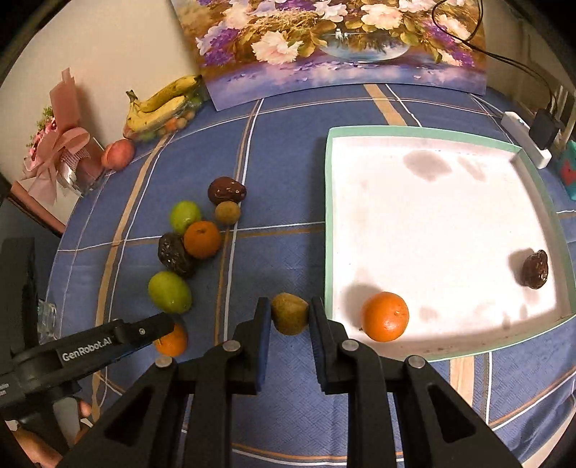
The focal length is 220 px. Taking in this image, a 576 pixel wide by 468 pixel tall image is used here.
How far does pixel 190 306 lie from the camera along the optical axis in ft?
0.64

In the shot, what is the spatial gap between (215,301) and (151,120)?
0.41 m

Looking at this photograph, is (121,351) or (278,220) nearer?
(121,351)

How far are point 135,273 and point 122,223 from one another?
4.85 inches

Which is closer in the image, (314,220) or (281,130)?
(314,220)

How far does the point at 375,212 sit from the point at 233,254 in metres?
0.14

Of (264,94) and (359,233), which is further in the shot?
(264,94)

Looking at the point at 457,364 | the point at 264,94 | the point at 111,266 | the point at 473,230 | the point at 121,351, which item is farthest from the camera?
the point at 264,94

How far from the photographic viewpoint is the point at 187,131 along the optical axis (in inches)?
14.60

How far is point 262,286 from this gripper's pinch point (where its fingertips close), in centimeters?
6.9

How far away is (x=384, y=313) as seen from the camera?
0.13 m

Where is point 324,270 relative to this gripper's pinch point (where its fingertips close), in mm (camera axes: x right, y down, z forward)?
(31, -17, 58)

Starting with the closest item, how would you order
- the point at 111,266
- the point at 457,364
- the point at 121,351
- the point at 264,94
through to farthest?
1. the point at 121,351
2. the point at 457,364
3. the point at 111,266
4. the point at 264,94

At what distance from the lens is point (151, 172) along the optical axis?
33.7cm

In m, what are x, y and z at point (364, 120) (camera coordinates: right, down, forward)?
(0.106, -0.174, 0.253)

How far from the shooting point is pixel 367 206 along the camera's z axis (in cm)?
19.9

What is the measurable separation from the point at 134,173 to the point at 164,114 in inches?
5.43

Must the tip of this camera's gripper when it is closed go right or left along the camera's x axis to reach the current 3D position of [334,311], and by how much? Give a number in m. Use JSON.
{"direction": "right", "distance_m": 0.037}

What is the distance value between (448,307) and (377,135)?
19.3 centimetres

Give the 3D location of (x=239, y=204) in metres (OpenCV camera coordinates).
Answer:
(-0.052, -0.048, 0.239)

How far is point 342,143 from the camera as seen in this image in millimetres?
229

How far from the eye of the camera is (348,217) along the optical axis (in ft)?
0.65

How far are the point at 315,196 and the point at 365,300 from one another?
4.52 inches

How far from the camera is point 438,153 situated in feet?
0.67

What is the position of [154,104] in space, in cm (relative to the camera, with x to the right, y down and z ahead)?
(-29.7, -32.2, 35.2)

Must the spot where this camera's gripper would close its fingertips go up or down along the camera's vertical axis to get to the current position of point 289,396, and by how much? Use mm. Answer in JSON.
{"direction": "down", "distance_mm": 82}

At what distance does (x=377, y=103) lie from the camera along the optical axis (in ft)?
0.87
